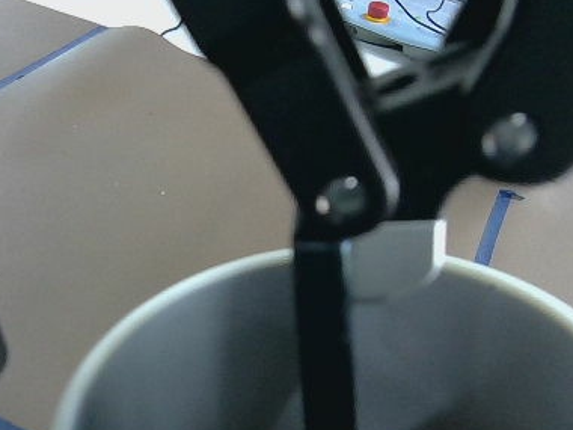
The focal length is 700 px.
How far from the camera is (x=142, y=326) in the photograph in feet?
0.384

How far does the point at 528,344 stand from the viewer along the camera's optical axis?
12.0 centimetres

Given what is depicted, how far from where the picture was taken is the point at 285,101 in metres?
0.086

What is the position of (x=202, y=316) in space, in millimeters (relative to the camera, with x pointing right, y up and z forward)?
(-15, -18, 126)

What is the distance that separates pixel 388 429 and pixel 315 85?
0.281ft

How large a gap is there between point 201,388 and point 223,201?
358 mm

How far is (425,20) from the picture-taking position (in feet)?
3.261

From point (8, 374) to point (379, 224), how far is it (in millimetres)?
308

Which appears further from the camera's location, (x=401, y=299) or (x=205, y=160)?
(x=205, y=160)

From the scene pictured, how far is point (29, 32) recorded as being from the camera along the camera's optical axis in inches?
25.49

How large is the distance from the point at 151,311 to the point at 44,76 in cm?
52.0

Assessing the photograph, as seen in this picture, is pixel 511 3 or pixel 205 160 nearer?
pixel 511 3

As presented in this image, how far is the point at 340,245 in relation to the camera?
3.69 inches

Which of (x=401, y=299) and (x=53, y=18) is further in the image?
(x=53, y=18)

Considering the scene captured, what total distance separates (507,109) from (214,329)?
65 mm

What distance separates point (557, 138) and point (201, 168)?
0.430 meters

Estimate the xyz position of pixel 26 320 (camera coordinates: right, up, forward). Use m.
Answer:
(-0.141, -0.057, 0.373)

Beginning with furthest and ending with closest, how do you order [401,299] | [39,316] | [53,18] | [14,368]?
[53,18], [39,316], [14,368], [401,299]

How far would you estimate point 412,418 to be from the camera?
14.1 cm

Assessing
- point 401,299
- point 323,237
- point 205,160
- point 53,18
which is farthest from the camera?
point 53,18

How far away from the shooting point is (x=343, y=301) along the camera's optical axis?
0.099 meters

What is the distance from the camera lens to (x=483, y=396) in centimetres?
13.0

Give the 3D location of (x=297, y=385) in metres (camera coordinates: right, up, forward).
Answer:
(0.002, -0.034, 0.138)
